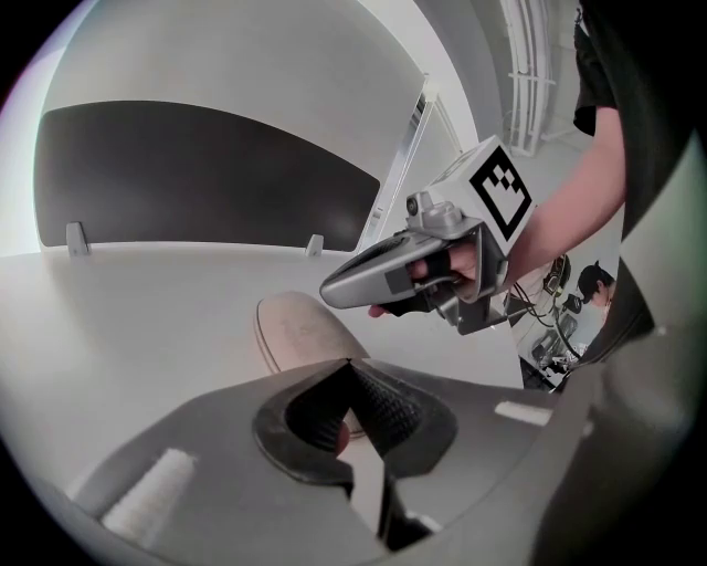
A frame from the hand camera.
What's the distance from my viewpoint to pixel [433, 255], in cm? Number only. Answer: 11.3
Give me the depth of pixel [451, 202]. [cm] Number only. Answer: 10.9
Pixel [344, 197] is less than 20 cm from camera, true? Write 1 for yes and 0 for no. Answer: 0
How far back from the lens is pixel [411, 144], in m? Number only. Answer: 0.789
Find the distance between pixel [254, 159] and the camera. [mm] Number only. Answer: 240
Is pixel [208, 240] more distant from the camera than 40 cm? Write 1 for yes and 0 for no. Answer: 0
